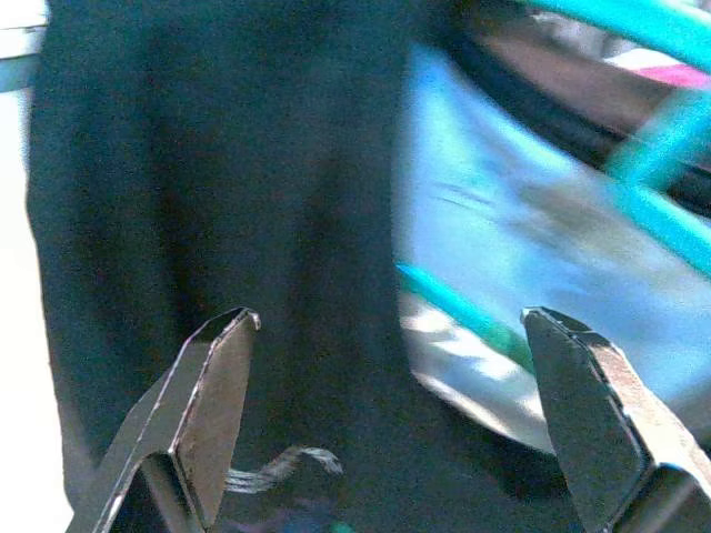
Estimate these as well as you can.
<question>Give me the depth of pixel [603, 471]. Measure in cm.</question>
<answer>It's 7.4cm away.</answer>
<question>distance from pixel [542, 333] to pixel [201, 502] (cm)?</question>
<answer>approx 7.9cm</answer>
<question>Need depth of pixel [584, 488] from the camera. Measure in cm.</question>
<answer>Roughly 8.0cm from the viewpoint.</answer>
<question>Where along the depth axis is pixel [606, 498], counting from the camera (cm)?</question>
<answer>It's about 7.3cm away.</answer>
<question>If you stretched a string from pixel [549, 329] straight to pixel [612, 495], how long would it be (cm)?</question>
<answer>approx 3.7cm</answer>
<question>How much distance separates the camera from pixel [549, 329] (cm)?</question>
<answer>The camera is 10.1cm from pixel [549, 329].</answer>
<question>Where along the depth axis is pixel [612, 495], counting from the camera (cm)?</question>
<answer>The depth is 7.2cm.</answer>
<question>What's the camera's distance to pixel [201, 502] (cm)?</question>
<answer>Around 7.6cm.</answer>
